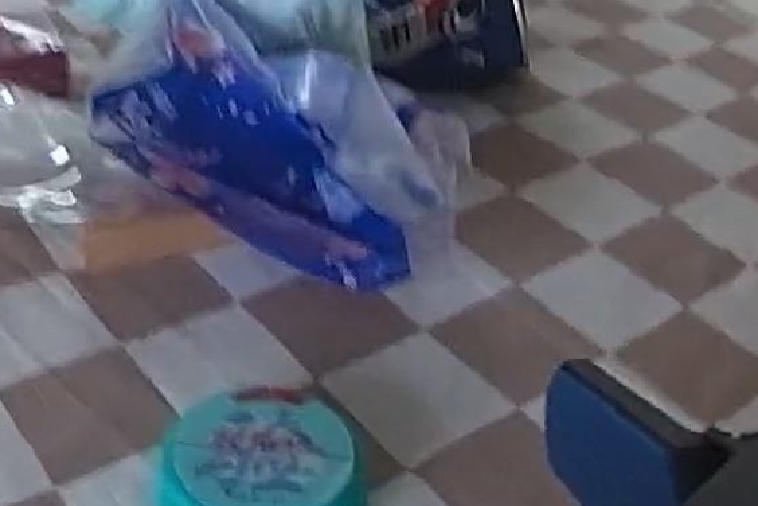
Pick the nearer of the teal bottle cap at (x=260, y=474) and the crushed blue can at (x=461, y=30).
The closer one is the teal bottle cap.
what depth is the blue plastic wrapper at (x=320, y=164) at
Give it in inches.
It's roughly 11.0 inches from the lens.
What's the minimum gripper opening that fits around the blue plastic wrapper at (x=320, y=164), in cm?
The blue plastic wrapper at (x=320, y=164): about 6.1 centimetres.
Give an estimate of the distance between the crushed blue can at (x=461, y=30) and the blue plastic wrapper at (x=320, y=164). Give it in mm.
136 millimetres or so.
